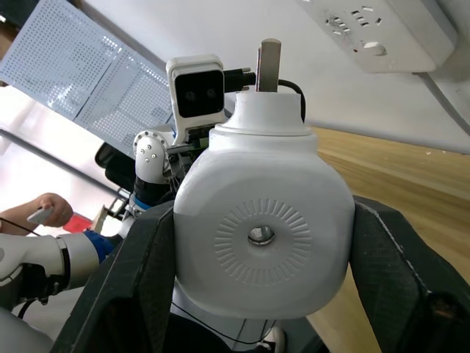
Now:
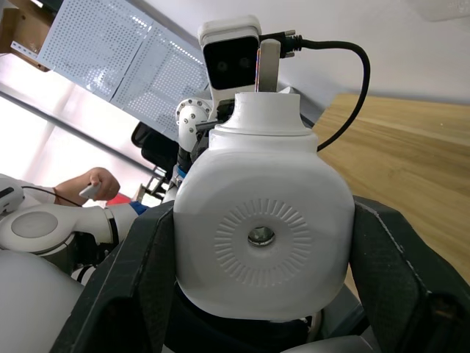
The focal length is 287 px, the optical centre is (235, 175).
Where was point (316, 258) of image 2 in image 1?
moved
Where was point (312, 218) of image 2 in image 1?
moved
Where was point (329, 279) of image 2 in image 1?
on the gripper
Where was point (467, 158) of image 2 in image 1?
[407, 190]
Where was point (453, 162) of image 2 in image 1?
[396, 193]
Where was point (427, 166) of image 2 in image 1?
[375, 197]
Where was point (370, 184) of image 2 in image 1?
hidden
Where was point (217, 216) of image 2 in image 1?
moved
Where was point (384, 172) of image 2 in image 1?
hidden
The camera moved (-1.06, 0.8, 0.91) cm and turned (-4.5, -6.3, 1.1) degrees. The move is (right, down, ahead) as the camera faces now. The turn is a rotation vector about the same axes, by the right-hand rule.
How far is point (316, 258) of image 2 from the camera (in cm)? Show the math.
Match in image 1: it moved, so can't triangulate
Estimated depth ≈ 8.8 cm
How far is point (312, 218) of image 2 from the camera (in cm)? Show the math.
Match in image 1: it moved, so can't triangulate
Estimated depth ≈ 8.4 cm
